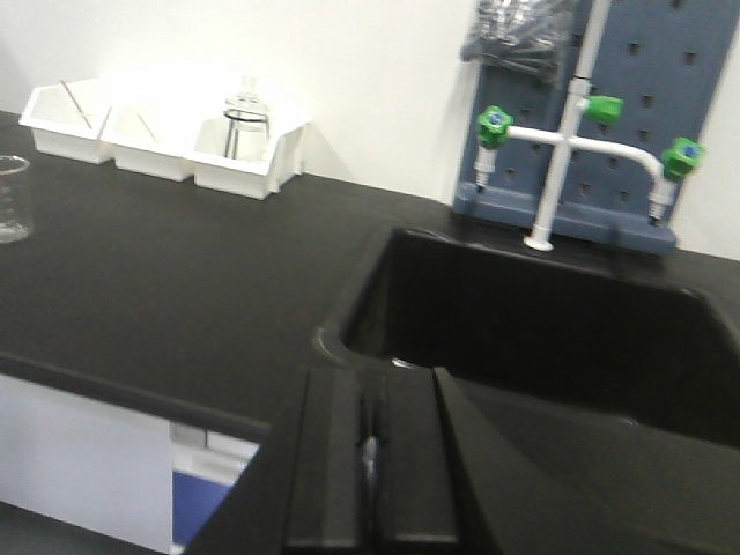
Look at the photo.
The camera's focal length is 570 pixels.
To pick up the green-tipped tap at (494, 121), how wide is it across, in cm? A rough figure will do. 5
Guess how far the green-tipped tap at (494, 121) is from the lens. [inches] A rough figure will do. 30
